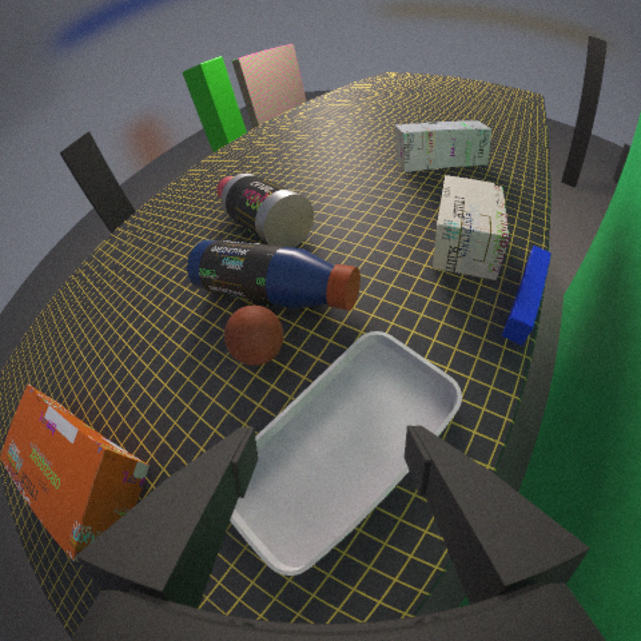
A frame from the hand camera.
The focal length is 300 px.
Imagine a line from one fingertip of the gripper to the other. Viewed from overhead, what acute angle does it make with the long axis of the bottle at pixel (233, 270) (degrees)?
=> 22
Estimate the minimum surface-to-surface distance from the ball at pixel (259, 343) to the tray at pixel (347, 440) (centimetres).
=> 3.2
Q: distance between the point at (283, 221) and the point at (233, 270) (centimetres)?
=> 6.8
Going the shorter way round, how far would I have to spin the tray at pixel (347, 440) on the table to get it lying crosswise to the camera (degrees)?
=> 43
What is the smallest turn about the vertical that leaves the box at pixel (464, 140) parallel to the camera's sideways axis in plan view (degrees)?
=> 7
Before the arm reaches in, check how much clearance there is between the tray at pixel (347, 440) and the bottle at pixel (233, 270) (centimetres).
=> 2.1
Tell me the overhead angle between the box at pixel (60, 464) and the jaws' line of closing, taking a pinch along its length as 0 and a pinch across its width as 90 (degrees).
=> 15
